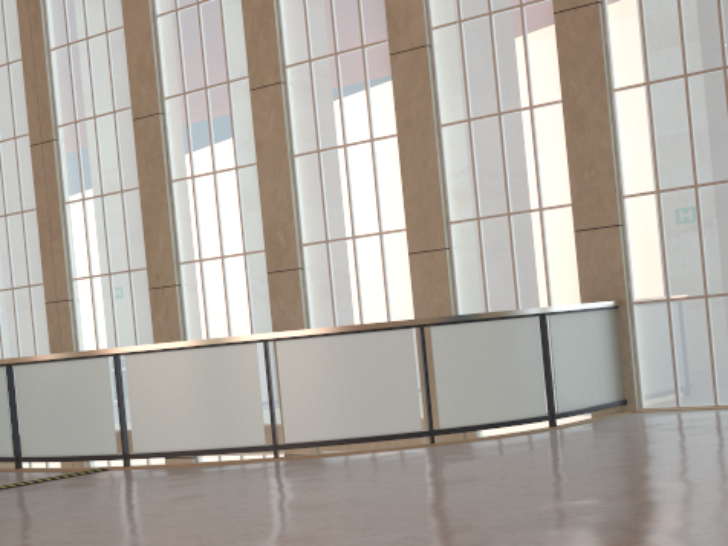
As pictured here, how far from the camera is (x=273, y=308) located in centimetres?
2574

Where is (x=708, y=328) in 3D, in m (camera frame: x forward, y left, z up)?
(20.65, -5.21, -0.84)

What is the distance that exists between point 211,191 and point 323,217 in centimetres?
288

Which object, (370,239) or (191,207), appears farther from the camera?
(191,207)

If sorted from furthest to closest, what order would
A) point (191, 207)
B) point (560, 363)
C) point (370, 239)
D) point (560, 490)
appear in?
point (191, 207) → point (370, 239) → point (560, 363) → point (560, 490)

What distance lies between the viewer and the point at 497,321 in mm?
19223

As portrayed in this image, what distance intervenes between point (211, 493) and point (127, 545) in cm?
355

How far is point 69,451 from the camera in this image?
66.1ft

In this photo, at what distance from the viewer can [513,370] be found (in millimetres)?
19287

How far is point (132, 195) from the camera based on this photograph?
28.2 metres

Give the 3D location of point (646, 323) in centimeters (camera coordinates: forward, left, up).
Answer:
(2130, -440, -80)

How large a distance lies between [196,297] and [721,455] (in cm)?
1464

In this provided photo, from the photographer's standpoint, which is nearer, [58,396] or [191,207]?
[58,396]

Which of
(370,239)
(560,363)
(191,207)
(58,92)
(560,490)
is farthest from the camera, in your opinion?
(58,92)

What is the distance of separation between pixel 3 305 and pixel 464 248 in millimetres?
12605

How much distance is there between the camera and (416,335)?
2375 centimetres

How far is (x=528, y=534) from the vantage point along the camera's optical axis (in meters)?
10.4

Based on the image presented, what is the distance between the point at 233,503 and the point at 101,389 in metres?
6.28

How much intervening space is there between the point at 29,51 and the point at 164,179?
507 cm

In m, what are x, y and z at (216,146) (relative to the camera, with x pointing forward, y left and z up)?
(26.73, 2.91, 2.49)

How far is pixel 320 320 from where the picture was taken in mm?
25252

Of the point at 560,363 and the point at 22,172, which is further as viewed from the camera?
the point at 22,172

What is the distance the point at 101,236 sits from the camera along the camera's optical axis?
28.8 m
